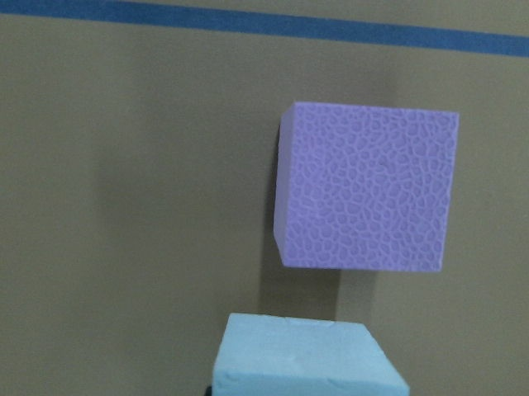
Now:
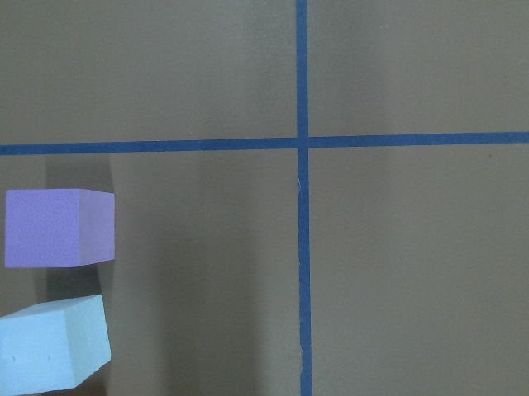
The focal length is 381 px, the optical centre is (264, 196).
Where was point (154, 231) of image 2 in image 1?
[458, 194]
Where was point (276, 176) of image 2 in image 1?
out of view
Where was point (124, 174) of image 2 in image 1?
[417, 89]
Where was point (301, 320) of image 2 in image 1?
out of view
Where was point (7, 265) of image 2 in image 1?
[290, 261]
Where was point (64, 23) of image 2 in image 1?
out of view
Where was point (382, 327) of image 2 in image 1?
out of view
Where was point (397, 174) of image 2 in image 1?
out of view
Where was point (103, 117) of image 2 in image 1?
out of view
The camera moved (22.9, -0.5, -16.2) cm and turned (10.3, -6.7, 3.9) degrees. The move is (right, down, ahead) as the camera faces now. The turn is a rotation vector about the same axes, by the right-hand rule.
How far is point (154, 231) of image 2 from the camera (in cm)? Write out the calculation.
In image 1: (458, 194)
Lens distortion: small
Corrected for the turn = (458, 194) rotated by (-10.3, 6.7, -3.9) degrees = (523, 249)
Disparity in x = 523 − 154 = 369 px
Pixels from centre = 523 − 264 = 259 px
Depth = (focal length × move right − pixels from centre × move ahead) ÷ disparity = (381 × 22.9 − 259 × (-16.2)) ÷ 369 = (8724.9 − (-4195.8)) ÷ 369 = 12920.7 ÷ 369 = 35.0 cm
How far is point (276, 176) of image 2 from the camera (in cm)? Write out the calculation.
In image 1: out of view, so can't triangulate
Estimated depth ≈ 34.6 cm
